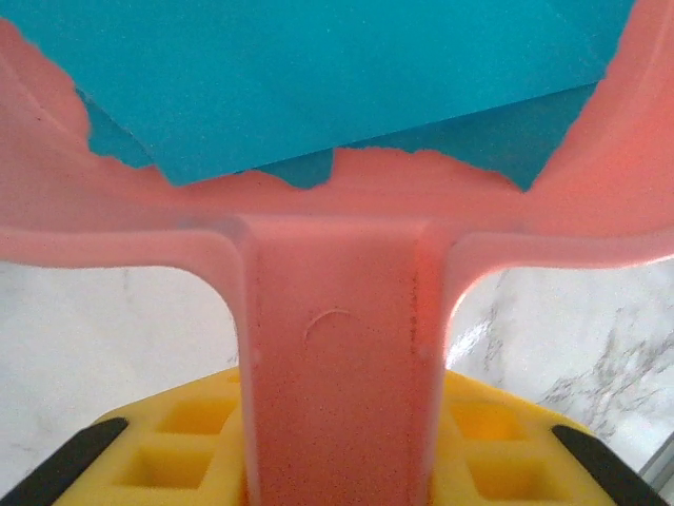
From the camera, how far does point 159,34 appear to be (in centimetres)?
6.6

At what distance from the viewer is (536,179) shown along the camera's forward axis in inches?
2.81

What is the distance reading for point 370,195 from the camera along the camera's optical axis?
0.224 feet

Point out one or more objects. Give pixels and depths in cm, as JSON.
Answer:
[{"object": "pink dustpan", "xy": [337, 349], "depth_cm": 5.7}]

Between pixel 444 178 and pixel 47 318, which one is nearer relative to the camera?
pixel 444 178

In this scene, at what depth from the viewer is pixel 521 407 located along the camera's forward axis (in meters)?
0.072

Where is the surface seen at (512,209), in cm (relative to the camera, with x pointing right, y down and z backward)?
(2.9, -0.7, -6.6)

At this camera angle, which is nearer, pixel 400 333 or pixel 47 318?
pixel 400 333

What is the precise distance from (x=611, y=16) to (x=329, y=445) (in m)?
0.083

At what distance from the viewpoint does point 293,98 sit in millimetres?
68

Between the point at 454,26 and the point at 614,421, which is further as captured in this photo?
the point at 614,421

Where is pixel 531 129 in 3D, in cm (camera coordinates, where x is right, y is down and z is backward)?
(3.3, -2.1, -7.0)

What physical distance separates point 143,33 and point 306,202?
0.126ft

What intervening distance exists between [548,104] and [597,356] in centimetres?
28.5

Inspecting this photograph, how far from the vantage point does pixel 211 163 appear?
69mm

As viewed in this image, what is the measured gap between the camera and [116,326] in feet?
0.685

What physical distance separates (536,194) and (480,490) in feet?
0.158

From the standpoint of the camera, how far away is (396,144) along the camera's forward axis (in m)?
0.071
